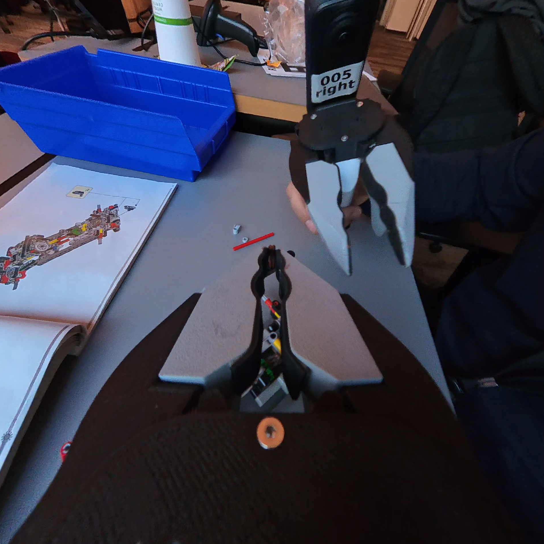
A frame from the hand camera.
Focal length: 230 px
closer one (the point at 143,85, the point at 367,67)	point at 143,85
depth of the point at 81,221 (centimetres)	31
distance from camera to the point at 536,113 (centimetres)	74
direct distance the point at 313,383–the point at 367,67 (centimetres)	90
